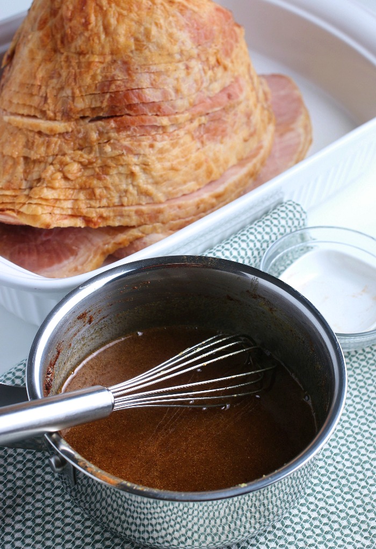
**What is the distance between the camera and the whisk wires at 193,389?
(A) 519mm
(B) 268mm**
(A) 519mm

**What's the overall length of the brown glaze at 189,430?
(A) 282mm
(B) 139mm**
(B) 139mm

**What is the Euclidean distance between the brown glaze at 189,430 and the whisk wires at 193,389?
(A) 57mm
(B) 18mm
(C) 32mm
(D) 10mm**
(C) 32mm

